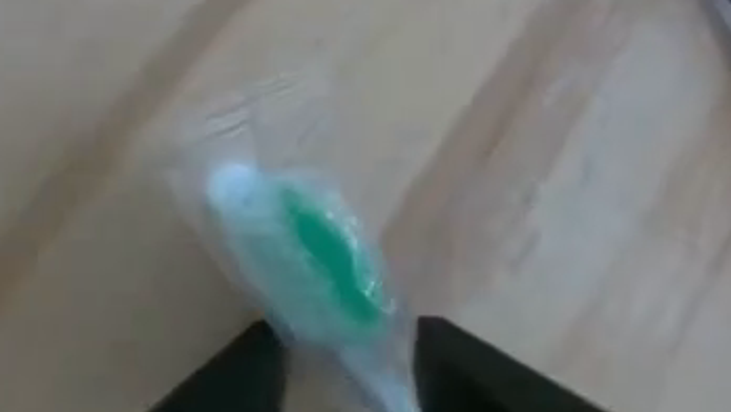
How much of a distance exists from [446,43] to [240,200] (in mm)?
44

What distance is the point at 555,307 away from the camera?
0.126m

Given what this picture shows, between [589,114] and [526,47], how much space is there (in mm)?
18

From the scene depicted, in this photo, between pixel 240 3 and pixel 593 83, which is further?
pixel 593 83

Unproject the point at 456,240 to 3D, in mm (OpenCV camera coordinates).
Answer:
(15, 6, 116)

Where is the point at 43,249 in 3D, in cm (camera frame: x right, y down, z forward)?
(-4.2, 0.6, 8.3)

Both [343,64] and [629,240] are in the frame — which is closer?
[343,64]

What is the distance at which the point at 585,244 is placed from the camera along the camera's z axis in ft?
0.421

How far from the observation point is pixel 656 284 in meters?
0.137

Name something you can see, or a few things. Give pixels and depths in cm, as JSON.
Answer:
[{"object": "green toothbrush", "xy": [316, 259], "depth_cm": 9.2}]

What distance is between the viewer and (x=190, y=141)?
94mm

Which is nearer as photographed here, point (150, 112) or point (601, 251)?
point (150, 112)

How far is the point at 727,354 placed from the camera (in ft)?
0.480

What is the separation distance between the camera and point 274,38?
9.9 centimetres

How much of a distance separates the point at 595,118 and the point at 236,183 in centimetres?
6.9

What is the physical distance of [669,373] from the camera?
13.9cm

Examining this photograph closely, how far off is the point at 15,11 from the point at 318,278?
0.172 feet

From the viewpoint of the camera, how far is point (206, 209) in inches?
3.64
